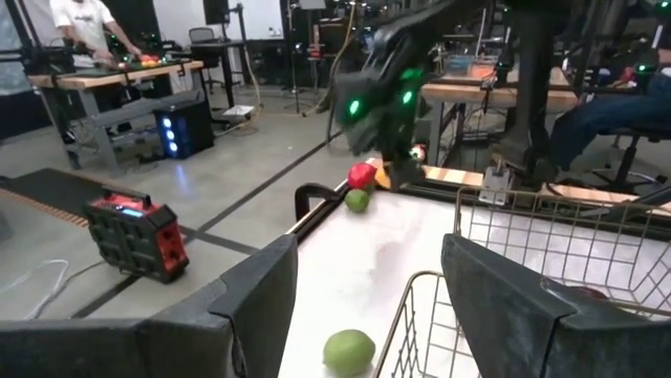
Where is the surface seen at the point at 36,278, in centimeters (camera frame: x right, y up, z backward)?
(-167.9, -48.0, -186.3)

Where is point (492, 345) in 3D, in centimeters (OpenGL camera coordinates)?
(3.5, -3.5, -7.7)

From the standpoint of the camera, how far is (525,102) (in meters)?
0.590

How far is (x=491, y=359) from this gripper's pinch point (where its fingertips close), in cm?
4.5

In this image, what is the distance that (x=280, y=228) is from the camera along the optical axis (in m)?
2.278

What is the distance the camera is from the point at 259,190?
2.803m

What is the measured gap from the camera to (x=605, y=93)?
2.015m

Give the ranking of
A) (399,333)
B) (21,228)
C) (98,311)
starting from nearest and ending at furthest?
(399,333) → (98,311) → (21,228)

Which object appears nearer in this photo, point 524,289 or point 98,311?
point 524,289

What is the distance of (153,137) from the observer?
3.485m

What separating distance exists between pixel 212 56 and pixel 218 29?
864mm

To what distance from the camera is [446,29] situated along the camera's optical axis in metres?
0.469

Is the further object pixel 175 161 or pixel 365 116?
pixel 175 161

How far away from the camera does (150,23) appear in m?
4.066

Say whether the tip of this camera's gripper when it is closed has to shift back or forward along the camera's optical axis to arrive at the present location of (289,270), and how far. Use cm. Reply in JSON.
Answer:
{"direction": "back", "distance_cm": 1.8}

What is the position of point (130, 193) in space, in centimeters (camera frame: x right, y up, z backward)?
(-113.1, -0.9, -183.1)

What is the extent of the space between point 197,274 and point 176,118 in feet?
6.689

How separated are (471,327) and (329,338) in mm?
345

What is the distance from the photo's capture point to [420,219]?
68.9cm

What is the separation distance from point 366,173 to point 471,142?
2453 millimetres

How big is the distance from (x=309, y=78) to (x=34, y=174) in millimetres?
3439

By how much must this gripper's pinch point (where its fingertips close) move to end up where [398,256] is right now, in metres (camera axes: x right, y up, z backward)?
(0.094, -0.092, -0.477)

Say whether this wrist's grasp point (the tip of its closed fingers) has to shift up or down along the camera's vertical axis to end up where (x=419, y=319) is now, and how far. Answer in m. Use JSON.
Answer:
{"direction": "down", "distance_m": 0.155}

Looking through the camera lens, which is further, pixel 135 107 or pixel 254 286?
pixel 135 107

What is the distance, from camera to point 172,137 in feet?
11.081

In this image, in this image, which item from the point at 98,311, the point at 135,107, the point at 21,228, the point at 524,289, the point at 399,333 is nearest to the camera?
the point at 524,289

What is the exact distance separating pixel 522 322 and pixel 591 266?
2.030ft
